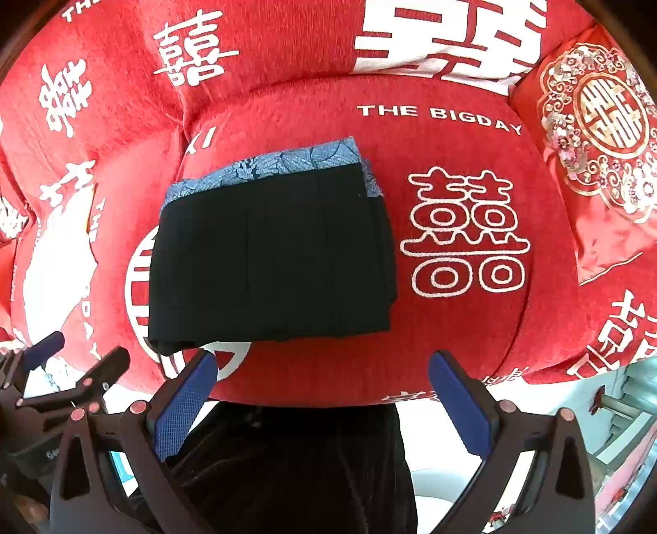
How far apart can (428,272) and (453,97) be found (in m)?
0.325

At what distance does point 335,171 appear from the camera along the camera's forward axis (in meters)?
0.222

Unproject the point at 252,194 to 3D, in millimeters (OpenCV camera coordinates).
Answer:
(-70, -82, 233)

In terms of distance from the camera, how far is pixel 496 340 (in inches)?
10.21

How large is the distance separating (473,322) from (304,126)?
0.352m

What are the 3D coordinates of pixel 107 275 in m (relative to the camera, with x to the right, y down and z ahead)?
(-0.385, -0.006, 0.331)

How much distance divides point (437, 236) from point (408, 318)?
103 mm

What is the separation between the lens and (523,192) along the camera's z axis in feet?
0.876

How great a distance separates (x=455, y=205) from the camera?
0.910ft

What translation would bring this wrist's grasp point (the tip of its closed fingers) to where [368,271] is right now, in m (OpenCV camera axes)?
(0.037, -0.042, 0.083)

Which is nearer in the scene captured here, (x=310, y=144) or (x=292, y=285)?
(x=292, y=285)

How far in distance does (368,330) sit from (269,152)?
28.1 centimetres

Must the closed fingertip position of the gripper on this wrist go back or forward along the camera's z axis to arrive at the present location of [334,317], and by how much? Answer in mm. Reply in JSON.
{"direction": "forward", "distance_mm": 80}

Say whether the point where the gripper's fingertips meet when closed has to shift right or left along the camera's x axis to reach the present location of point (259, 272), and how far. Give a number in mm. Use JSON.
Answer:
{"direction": "left", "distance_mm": 58}

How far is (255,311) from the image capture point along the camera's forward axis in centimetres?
21.8

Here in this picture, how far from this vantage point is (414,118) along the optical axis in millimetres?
308

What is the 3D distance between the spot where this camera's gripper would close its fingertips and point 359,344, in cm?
16.1

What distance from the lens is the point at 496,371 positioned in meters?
0.270

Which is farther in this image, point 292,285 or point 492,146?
point 492,146

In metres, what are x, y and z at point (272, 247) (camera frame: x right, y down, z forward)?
(-0.045, -0.027, 0.223)

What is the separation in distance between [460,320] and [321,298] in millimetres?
172

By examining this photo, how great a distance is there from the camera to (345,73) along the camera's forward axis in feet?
1.049

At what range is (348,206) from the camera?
0.221 metres

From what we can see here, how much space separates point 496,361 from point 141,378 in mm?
551
